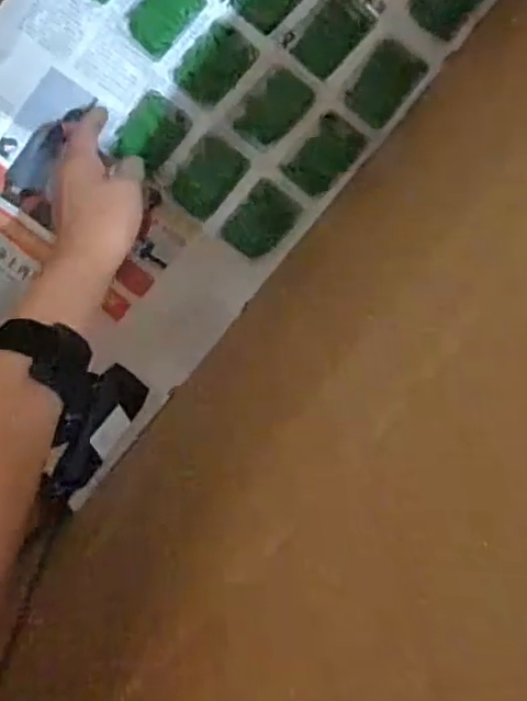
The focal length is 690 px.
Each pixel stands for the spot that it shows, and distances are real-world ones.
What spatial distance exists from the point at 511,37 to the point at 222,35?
22.6 centimetres

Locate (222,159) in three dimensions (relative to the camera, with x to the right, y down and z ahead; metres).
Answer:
(-0.033, -0.157, 0.548)

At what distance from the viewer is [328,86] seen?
1.714 feet

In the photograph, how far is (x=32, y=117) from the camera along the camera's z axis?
1.751 feet

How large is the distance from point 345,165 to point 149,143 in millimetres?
159

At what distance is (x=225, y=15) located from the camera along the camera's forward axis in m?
0.502

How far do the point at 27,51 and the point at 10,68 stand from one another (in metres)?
0.021

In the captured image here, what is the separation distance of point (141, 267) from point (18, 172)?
131 millimetres

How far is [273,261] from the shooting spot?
0.586 m

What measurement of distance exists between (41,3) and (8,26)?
0.033 meters

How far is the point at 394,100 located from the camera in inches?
20.66

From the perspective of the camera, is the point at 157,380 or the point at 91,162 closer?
the point at 91,162

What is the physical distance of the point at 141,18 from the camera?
1.634ft

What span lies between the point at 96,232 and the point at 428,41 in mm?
299

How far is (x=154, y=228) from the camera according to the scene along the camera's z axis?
573mm

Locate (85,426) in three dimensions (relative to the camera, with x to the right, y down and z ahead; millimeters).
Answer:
(-103, 39, 414)

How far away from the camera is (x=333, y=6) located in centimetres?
49.7

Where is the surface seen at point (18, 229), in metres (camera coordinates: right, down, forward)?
(-0.207, -0.102, 0.563)

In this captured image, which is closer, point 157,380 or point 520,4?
point 520,4

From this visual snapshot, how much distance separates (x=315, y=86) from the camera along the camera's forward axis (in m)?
0.523
